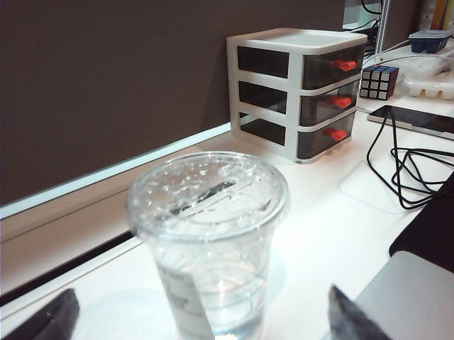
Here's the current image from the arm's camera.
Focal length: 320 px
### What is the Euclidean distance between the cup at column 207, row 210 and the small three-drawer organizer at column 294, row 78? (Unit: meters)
I get 0.294 m.

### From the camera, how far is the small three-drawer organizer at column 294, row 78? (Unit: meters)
I'd say 0.412 m.

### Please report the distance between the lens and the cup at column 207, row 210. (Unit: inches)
It's roughly 6.7 in from the lens.

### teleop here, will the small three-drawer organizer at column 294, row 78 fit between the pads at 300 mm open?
Yes.

